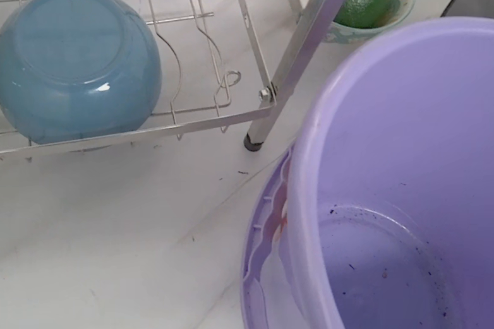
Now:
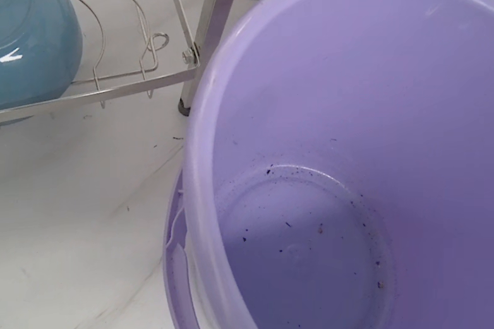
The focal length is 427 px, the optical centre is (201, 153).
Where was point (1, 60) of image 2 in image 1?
[91, 90]
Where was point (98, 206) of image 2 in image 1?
[164, 234]
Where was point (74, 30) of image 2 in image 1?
[155, 65]
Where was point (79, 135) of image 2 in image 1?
[149, 164]
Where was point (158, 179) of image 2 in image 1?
[223, 212]
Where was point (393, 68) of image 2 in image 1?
[478, 117]
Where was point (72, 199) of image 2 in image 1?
[140, 226]
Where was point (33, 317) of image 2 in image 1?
out of view
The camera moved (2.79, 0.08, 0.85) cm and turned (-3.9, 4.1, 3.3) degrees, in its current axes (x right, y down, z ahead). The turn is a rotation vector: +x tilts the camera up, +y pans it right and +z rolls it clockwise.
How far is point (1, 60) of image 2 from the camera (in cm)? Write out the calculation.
Match in image 1: (91, 90)
Lens distortion: small, but non-square pixels can throw off triangulation
Depth ≈ 24.3 cm
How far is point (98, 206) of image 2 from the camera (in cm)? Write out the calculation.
Match in image 1: (164, 234)
Lens distortion: small
Without the rotation = (164, 234) rotated by (3.9, -4.1, -3.3) degrees = (137, 208)
Shift in x = 137 - 98 = 39 px
Pixels from centre = 137 - 201 = -64 px
Depth = (focal length × move right - pixels from centre × move ahead) / shift = (427 × 2.79 - (-64) × 0.85) / 39 = (1191.33 - (-54.4)) / 39 = 1245.73 / 39 = 31.9 cm
